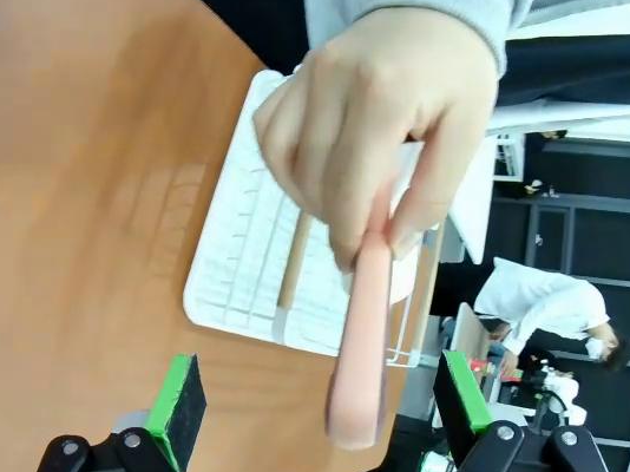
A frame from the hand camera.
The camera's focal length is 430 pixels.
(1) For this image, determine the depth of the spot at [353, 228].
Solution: 19 centimetres
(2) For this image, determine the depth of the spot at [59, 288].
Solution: 31 centimetres
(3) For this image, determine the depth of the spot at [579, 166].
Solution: 413 centimetres
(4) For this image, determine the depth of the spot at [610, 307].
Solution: 368 centimetres
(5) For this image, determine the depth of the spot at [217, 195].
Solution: 46 centimetres
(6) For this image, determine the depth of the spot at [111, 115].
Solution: 34 centimetres
